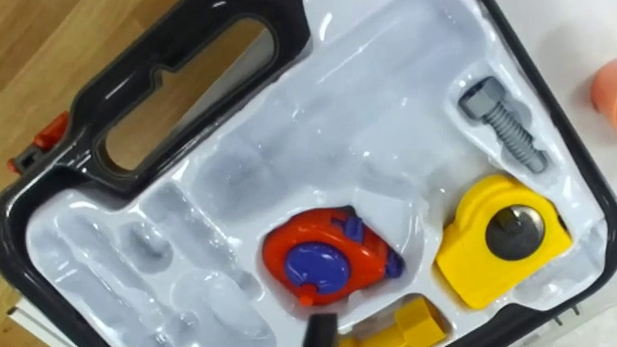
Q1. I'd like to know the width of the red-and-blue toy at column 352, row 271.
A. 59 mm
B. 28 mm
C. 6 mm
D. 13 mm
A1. A. 59 mm

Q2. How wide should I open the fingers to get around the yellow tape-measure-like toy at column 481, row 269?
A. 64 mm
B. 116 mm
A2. A. 64 mm

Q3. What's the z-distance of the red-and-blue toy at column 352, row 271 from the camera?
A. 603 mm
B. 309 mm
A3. B. 309 mm

